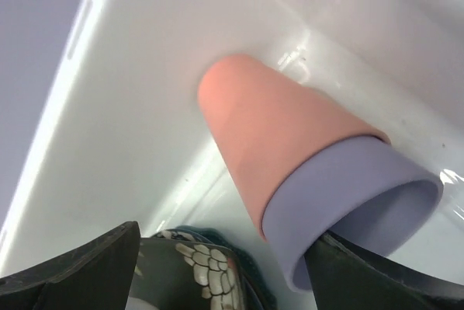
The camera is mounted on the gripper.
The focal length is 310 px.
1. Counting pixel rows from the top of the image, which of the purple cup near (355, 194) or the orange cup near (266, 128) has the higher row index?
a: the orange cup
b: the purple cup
b
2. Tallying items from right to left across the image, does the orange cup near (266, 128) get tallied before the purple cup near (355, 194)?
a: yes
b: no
b
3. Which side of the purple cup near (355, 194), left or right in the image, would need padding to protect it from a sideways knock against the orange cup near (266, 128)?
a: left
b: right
a
